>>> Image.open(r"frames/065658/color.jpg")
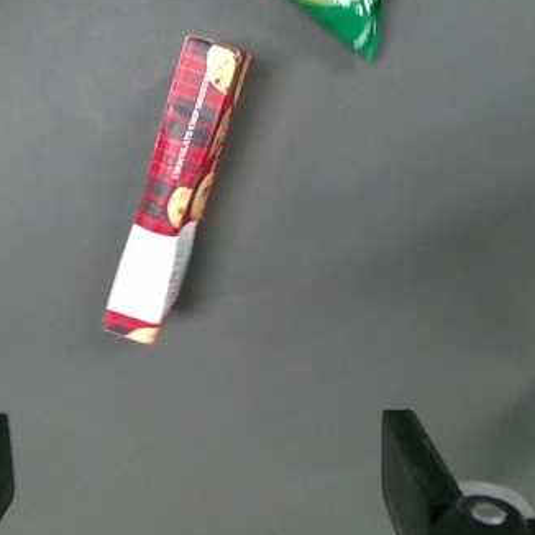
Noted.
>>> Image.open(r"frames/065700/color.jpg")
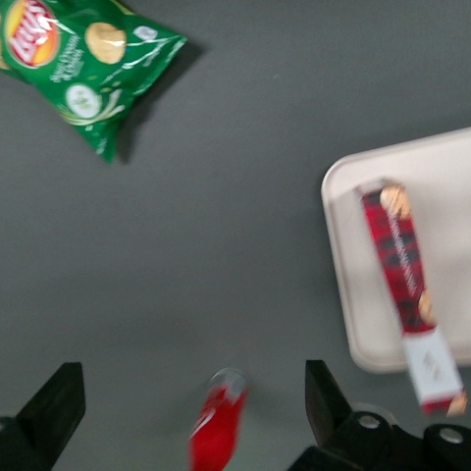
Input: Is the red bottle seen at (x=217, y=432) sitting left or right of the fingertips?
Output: right
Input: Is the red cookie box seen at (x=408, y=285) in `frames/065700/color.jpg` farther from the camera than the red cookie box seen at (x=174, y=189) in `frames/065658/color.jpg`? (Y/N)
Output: N.
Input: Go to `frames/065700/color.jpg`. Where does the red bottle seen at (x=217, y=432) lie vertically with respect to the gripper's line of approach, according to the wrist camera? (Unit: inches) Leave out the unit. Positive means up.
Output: -7.9
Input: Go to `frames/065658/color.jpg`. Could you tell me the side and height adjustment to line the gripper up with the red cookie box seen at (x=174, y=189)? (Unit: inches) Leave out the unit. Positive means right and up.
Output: [-1.3, +0.6]
